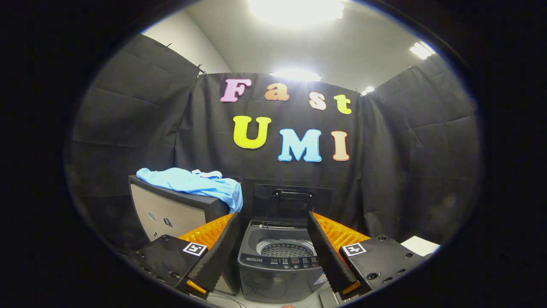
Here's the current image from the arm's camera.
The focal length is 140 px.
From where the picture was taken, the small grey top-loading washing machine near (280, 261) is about 0.362 metres away.
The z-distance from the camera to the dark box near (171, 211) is 0.284 metres.
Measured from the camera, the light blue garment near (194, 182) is 0.362 metres away.
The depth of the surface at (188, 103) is 0.965 metres.
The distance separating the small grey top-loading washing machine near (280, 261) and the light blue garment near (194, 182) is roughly 0.413 metres.
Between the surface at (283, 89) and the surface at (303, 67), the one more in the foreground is the surface at (283, 89).
